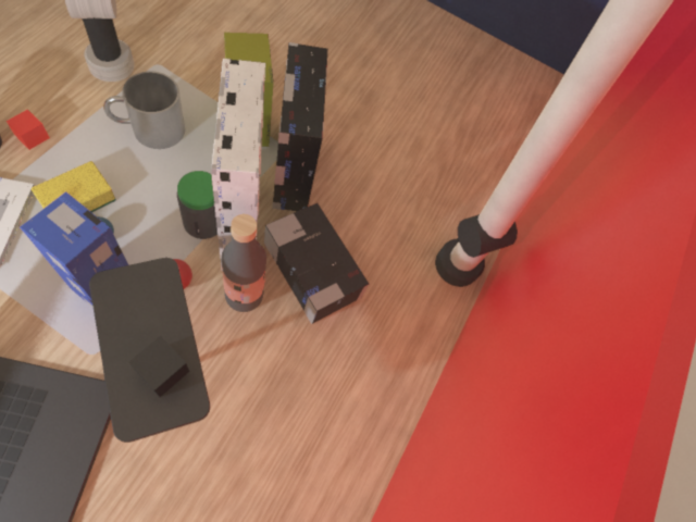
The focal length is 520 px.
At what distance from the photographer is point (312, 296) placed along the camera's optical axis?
0.769 meters

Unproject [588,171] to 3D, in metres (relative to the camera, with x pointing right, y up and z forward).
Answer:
(0.310, 0.115, 0.675)

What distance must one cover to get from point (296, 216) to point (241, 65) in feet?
0.833

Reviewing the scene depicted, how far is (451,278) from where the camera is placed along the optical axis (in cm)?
87.0

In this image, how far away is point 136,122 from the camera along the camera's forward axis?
0.843 metres

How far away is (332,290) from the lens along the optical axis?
2.554ft

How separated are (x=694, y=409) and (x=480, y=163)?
1.446 m

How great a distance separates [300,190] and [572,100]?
16.89 inches

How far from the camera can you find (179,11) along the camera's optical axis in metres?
1.040

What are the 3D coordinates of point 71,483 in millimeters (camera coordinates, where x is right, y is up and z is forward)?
(-355, -285, 660)

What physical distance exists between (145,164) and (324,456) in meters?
0.561

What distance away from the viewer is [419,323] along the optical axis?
2.794 feet

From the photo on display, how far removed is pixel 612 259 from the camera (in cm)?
44.6

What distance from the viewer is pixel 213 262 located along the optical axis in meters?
0.831

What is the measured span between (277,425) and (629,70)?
2.419 feet

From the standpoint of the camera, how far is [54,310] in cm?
75.6

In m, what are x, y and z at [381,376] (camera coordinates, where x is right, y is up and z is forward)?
(0.051, -0.179, 0.803)
